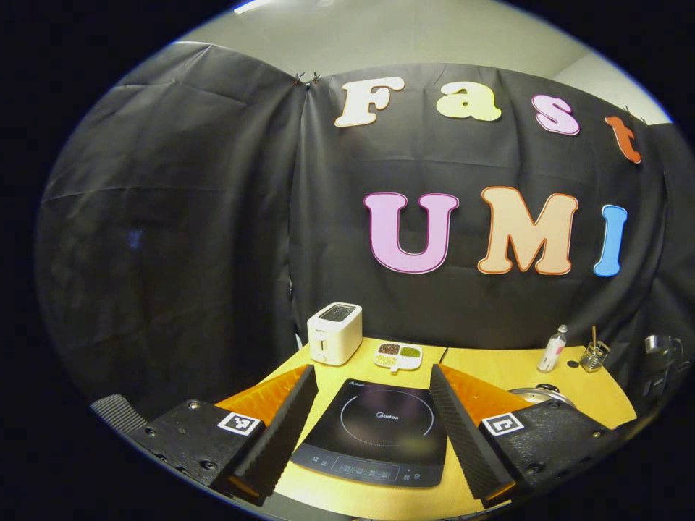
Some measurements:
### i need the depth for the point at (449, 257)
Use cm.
~68 centimetres

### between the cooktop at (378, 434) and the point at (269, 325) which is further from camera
the point at (269, 325)

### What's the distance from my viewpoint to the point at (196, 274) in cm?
~57 centimetres

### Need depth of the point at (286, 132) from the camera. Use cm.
~80 centimetres

